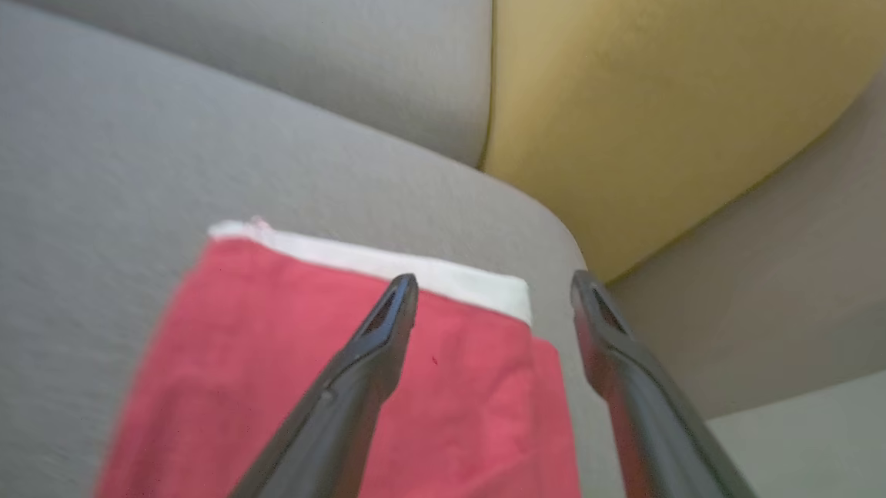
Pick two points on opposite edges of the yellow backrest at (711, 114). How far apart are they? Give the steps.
Physical size ≈ 40.0 cm
Endpoints: (491, 114), (841, 114)
Size in the image = 841 − 491 = 350 px
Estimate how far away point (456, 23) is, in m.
0.52
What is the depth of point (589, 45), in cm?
37.5
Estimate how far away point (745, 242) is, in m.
0.49
